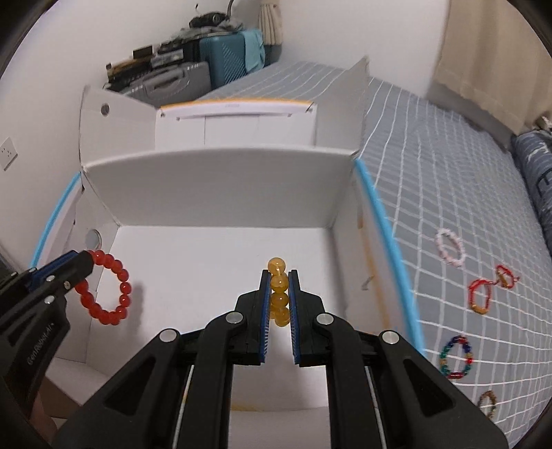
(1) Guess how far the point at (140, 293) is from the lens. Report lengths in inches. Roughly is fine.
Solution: Roughly 8in.
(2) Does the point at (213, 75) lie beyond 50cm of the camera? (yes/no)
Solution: Yes
